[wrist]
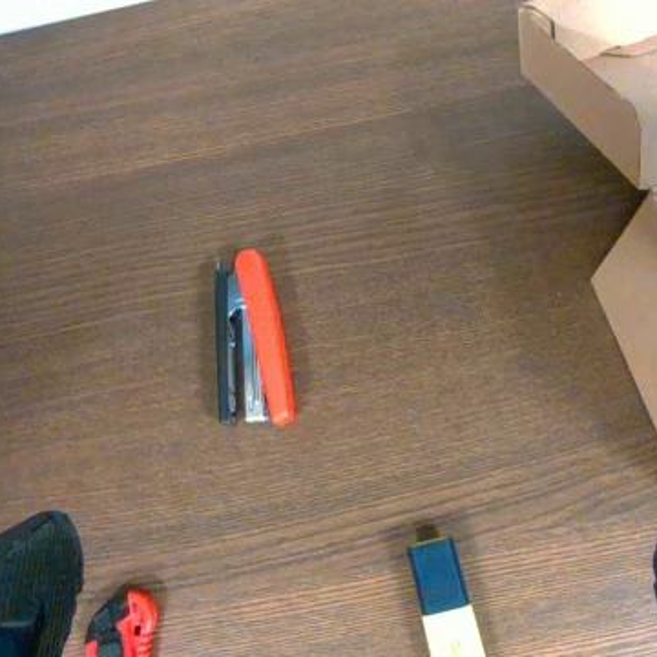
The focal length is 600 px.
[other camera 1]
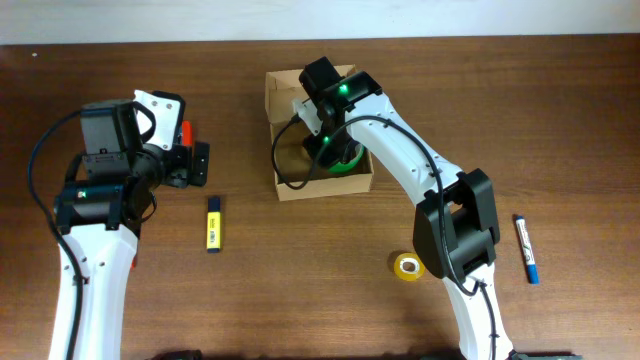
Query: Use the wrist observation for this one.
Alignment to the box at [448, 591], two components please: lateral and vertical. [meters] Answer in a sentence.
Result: The end effector points straight at the box at [448, 591] after shifting 0.04 m to the right and 0.17 m down.
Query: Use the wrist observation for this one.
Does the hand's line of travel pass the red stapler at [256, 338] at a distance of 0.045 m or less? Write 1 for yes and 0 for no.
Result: 0
